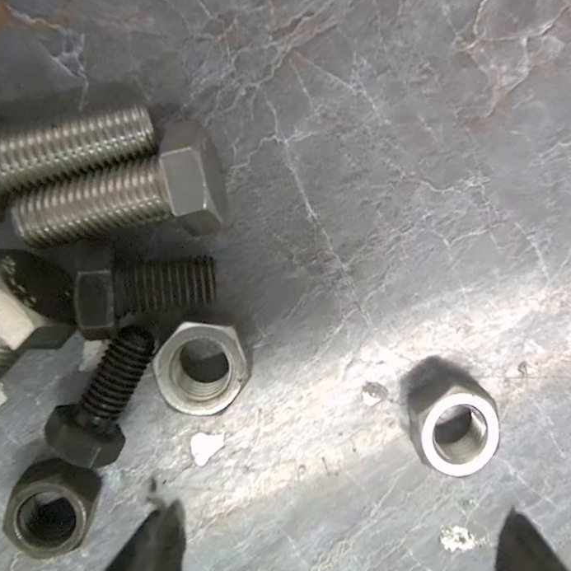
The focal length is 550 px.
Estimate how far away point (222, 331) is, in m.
0.144
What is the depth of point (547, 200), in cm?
16.6
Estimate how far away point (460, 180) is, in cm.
16.2
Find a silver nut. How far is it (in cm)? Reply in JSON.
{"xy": [202, 360], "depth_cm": 15.6}
